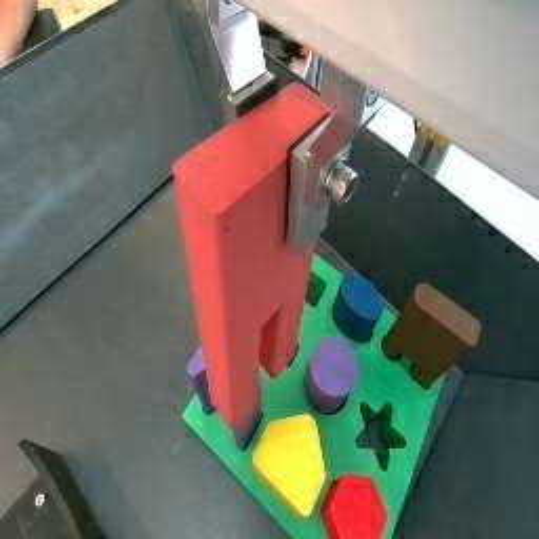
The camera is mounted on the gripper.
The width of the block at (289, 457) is 0.062 m.
